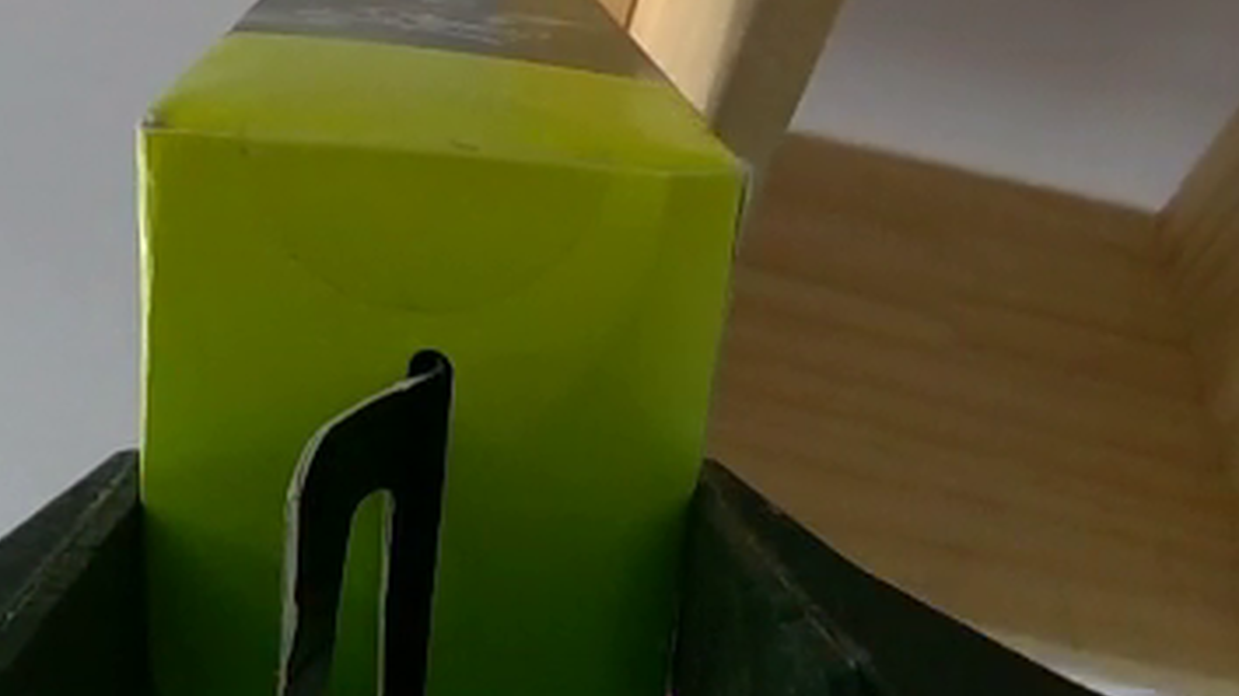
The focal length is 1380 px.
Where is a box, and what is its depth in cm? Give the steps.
Pixel: (432, 194)
Edge pixels: (143, 468), (689, 493)
Size in the image = sqrt((689 - 143)^2 + (493 - 468)^2) = 547 px
Actual size ≈ 5.0 cm
Depth = focal length * actual size / size in the image = 1380 * 5.0 / 547 = 12.6 cm
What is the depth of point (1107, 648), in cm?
39.8
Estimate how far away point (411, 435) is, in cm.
12.1
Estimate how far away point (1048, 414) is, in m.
0.453
